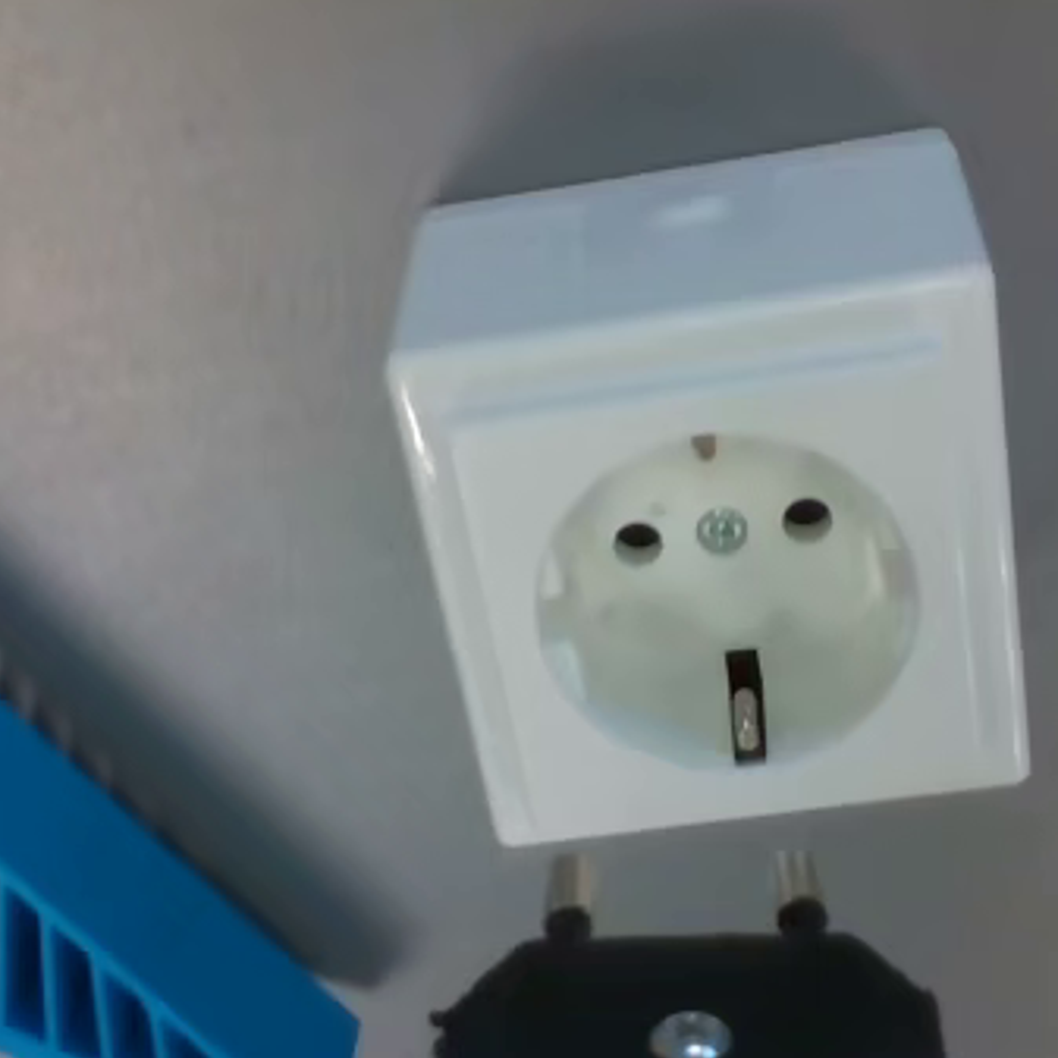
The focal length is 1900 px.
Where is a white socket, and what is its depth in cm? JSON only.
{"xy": [698, 397], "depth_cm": 18.6}
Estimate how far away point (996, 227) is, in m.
0.230
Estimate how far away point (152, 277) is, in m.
0.233
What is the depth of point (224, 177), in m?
0.227
